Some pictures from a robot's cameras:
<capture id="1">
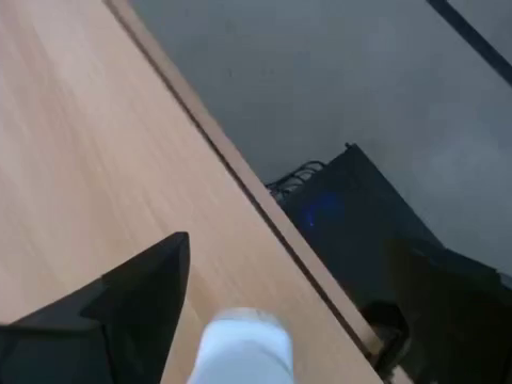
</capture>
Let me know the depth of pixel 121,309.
0.064m.

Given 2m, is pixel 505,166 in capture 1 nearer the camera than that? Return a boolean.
True

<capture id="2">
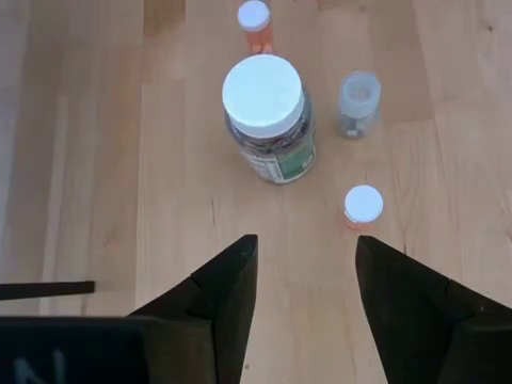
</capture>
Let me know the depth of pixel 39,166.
0.360m.

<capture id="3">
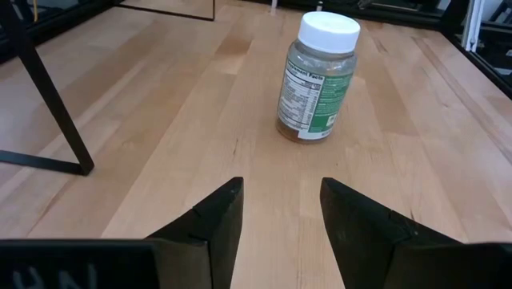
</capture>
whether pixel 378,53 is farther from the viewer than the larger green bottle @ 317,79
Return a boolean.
True

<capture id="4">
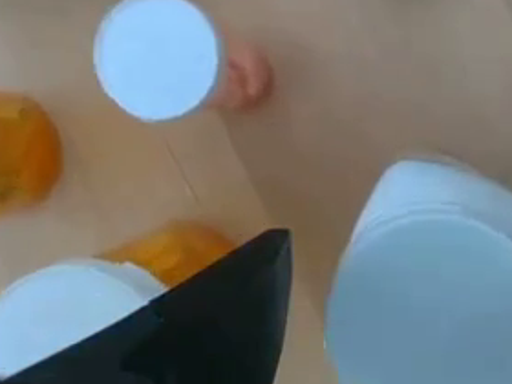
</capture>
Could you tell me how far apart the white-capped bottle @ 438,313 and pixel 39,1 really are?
0.160m.

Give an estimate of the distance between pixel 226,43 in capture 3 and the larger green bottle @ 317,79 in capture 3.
0.262m.

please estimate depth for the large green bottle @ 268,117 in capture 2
0.207m.

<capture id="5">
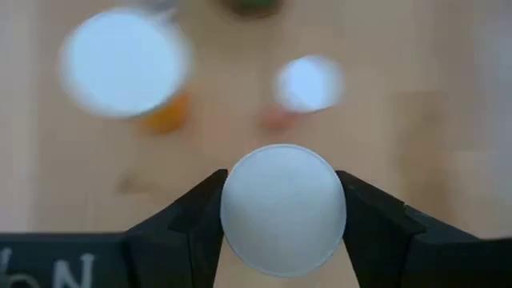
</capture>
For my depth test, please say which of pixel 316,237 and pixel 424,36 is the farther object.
Pixel 424,36.

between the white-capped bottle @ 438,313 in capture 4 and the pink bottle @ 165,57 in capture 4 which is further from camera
The pink bottle.

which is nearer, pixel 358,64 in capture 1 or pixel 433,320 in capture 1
Pixel 433,320 in capture 1.

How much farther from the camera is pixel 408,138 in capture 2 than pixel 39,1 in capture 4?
0.109m.

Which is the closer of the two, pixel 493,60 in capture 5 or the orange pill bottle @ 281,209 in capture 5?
The orange pill bottle @ 281,209 in capture 5.

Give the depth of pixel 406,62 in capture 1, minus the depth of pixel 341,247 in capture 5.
1.068m.

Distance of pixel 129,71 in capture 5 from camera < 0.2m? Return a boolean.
True

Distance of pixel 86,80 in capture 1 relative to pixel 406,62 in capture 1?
1.280m.

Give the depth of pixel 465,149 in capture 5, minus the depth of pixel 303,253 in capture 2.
-0.098m.

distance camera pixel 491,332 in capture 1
0.065m.

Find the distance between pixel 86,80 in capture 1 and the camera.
0.213m.

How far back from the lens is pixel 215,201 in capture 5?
0.086m.

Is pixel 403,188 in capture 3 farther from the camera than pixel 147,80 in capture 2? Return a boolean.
False

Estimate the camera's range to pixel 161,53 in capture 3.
0.384m.

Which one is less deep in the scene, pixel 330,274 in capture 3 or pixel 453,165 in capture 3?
Pixel 330,274 in capture 3.

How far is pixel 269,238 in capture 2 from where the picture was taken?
0.305m.

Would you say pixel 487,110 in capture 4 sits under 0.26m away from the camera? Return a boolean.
True

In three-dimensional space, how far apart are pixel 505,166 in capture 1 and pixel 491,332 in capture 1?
1.359m.

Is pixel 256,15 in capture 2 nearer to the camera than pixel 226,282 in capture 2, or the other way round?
Pixel 226,282 in capture 2.

